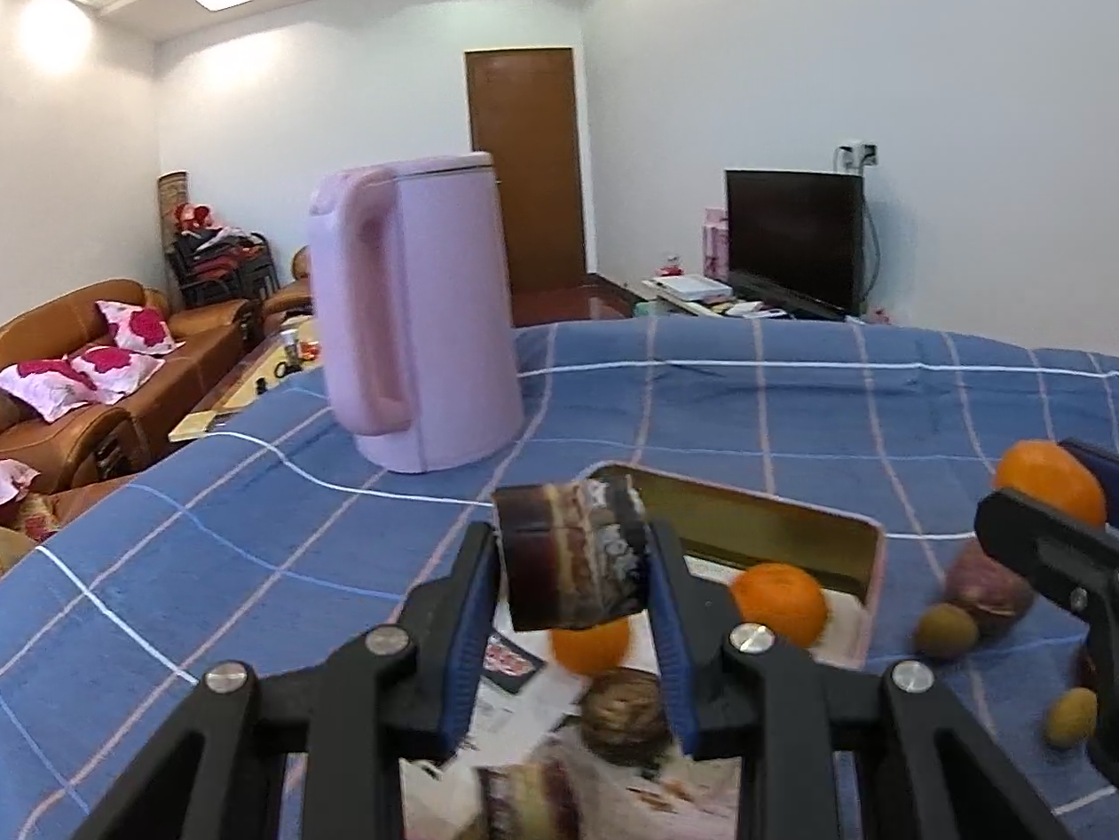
When grasped by the same hand, would the pink kettle at (416, 313) stick out less far from the fingers than the brown striped wrapped packet at (570, 555)? no
If your eyes travel down the frame, which of the brown striped wrapped packet at (570, 555) or the pink kettle at (416, 313) is the final one they meet? the brown striped wrapped packet
Lit by the same flash from equal distance, which of the brown striped wrapped packet at (570, 555) or the pink kettle at (416, 313) would block more of the light? the pink kettle
After turning the picture upside down, would the brown striped wrapped packet at (570, 555) end up nearer the top edge than the pink kettle at (416, 313)? yes
